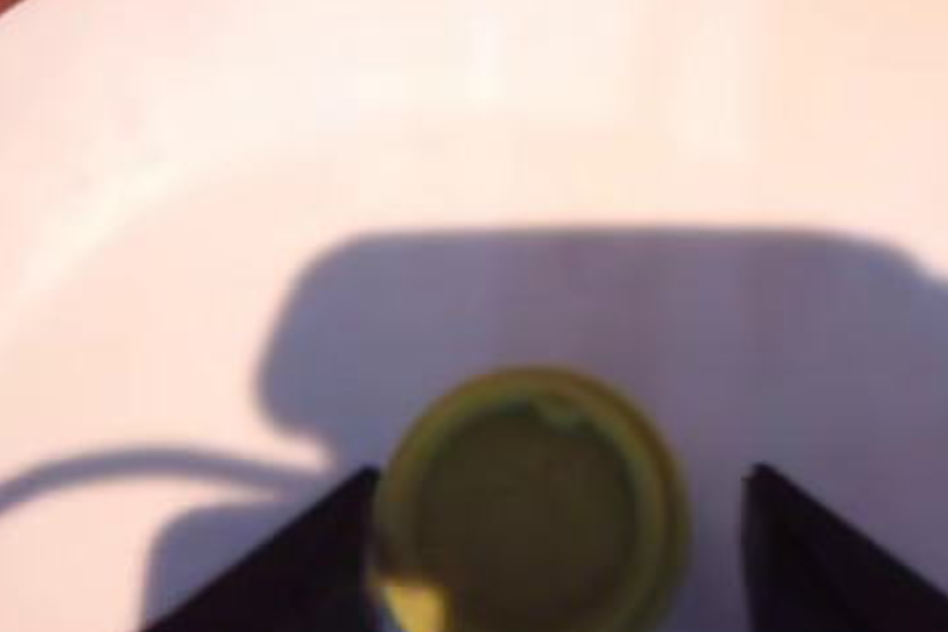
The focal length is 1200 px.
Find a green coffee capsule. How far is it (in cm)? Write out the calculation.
Location: (529, 529)
Endpoints: (372, 513), (686, 544)
Apparent size = √((686 - 372)² + (544 - 513)²) = 316 px
Real size ≈ 3.0 cm
Distance = focal length × real size / apparent size = 1200 × 3.0 / 316 = 11.4 cm
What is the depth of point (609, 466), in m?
0.118
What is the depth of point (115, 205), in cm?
16.3
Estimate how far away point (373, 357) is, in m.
0.157
